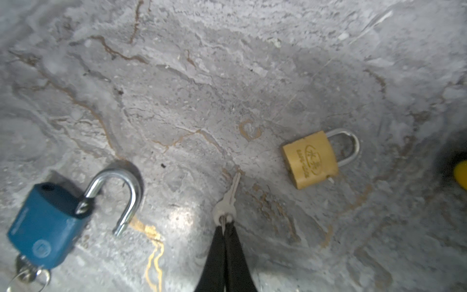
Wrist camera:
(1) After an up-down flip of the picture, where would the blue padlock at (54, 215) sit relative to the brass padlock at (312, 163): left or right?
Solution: left
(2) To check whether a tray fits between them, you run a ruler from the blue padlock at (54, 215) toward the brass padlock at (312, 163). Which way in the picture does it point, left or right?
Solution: right
